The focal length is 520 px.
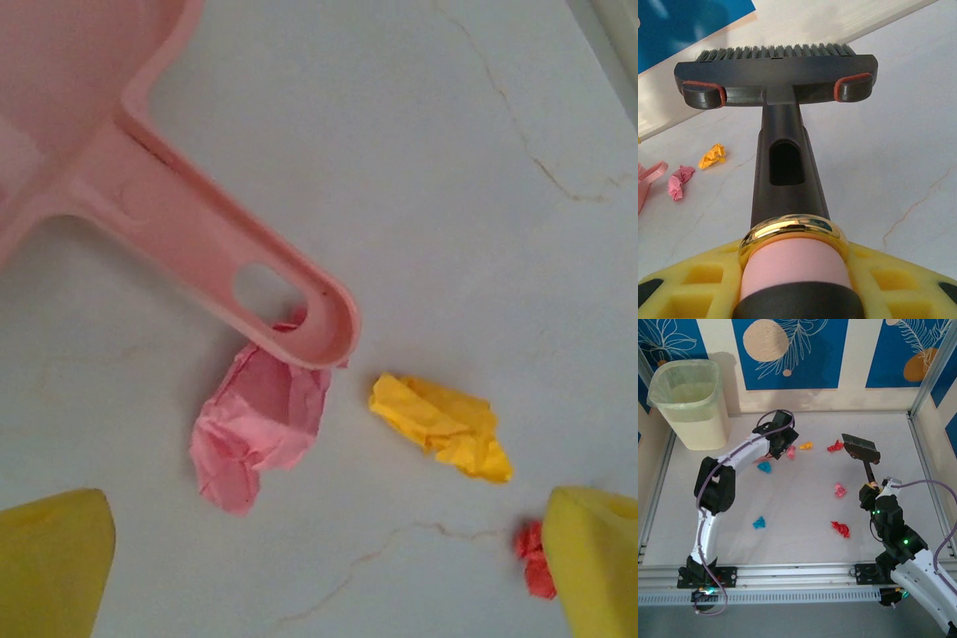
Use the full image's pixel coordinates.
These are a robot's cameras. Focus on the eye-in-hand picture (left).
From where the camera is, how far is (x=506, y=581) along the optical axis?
25.9cm

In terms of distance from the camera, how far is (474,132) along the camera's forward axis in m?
0.21

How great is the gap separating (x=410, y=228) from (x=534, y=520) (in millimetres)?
166

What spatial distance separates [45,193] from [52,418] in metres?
0.07

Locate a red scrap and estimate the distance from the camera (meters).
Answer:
[534, 559], 0.254 meters

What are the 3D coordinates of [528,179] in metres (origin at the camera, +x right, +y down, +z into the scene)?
(0.094, -0.063, 0.235)

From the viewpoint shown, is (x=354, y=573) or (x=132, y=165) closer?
(x=132, y=165)

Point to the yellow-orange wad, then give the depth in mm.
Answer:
[440, 422], 191 mm

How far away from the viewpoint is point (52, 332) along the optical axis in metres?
0.14

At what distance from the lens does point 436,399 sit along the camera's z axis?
0.20m

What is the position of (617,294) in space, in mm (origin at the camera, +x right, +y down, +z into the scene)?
(161, -13, 280)

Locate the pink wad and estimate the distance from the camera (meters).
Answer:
(259, 426), 0.155 meters

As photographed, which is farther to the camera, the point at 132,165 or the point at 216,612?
the point at 216,612

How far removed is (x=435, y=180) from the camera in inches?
8.16

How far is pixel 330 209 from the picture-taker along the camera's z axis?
0.605 ft

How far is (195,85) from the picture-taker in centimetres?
15.6

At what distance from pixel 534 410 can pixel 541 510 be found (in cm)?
5.5

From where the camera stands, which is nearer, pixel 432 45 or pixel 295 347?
pixel 295 347

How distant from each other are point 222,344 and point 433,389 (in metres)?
0.09

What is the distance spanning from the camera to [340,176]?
185 mm
